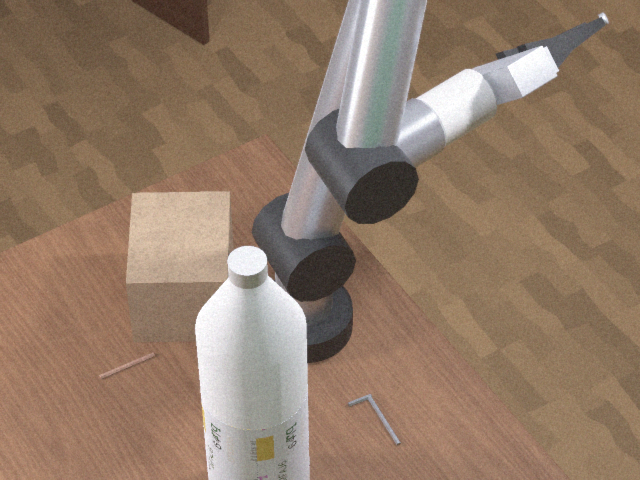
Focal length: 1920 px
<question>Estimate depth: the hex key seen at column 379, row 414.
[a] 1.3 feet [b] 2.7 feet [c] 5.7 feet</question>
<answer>c</answer>
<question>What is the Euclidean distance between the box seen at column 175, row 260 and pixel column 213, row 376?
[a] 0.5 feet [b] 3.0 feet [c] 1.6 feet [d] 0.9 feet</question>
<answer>d</answer>
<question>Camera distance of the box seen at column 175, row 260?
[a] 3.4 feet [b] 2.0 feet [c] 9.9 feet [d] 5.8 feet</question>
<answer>d</answer>
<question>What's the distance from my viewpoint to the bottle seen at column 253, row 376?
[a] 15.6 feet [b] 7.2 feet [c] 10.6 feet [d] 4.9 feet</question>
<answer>d</answer>
